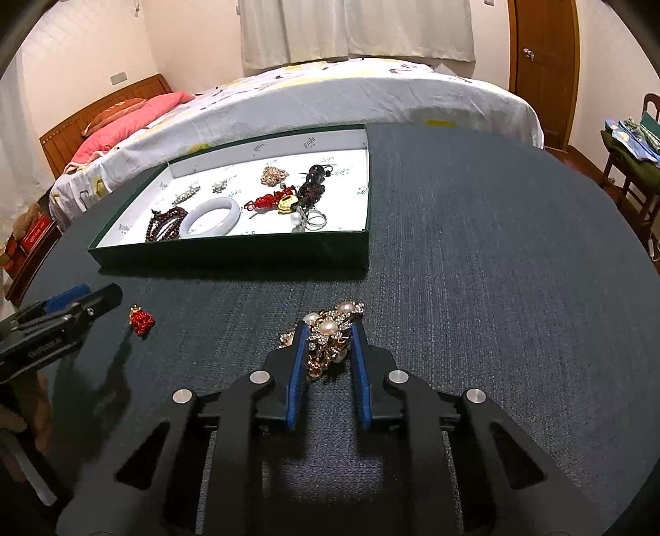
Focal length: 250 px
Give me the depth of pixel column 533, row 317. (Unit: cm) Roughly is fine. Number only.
13

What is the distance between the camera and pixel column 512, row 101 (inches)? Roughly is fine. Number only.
14

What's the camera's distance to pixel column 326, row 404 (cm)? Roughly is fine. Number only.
12

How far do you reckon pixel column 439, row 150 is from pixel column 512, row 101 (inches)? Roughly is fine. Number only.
13

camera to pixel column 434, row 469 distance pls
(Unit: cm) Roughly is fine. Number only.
4

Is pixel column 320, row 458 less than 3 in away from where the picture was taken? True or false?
False

